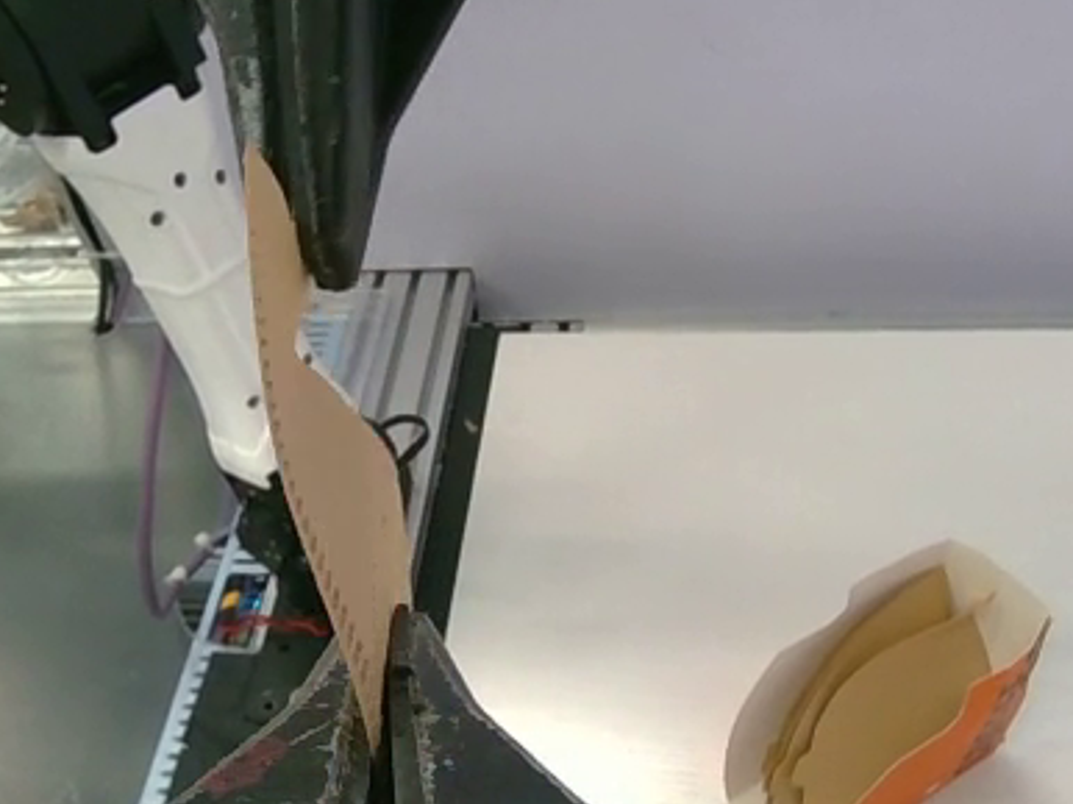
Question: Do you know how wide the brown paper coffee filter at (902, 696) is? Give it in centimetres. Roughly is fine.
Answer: approximately 5 cm

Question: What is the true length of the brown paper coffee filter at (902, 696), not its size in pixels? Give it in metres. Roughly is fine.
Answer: approximately 0.11 m

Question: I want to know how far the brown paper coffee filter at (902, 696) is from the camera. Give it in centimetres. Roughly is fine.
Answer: approximately 51 cm

